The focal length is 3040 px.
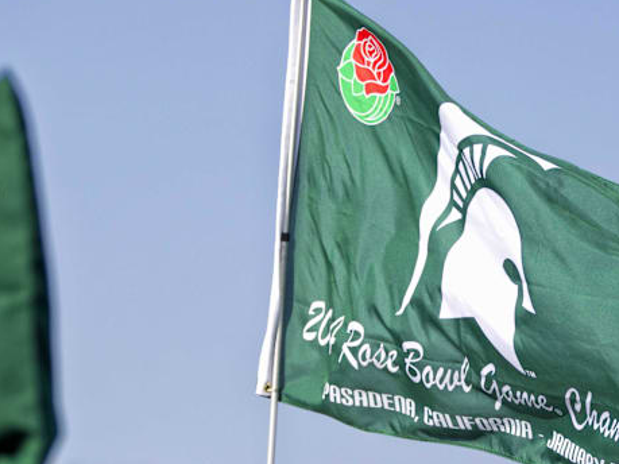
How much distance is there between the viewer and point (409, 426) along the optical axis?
67.7ft

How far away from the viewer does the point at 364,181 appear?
21386 millimetres

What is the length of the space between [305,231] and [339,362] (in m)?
1.07

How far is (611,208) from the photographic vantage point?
2324cm

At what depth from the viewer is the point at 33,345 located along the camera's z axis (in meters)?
6.70

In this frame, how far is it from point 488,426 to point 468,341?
63cm

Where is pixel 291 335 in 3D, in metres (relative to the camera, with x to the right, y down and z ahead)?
(-0.12, 0.69, 20.32)

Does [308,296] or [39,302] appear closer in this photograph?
[39,302]

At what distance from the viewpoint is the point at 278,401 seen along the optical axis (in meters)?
20.0

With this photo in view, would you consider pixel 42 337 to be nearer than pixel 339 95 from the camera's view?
Yes

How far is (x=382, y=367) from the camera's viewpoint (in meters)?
20.6

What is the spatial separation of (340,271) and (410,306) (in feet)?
1.98

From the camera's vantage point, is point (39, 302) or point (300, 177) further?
point (300, 177)

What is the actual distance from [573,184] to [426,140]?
5.28 ft

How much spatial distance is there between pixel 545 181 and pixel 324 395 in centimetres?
359

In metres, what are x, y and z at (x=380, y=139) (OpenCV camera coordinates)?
(0.51, -0.66, 21.62)

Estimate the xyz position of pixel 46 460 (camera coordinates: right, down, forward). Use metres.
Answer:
(-0.57, 0.49, 6.55)

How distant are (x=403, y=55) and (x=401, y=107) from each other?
41 centimetres

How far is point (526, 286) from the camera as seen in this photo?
22257mm

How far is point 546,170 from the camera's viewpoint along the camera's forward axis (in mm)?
23064

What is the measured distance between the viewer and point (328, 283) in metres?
20.7
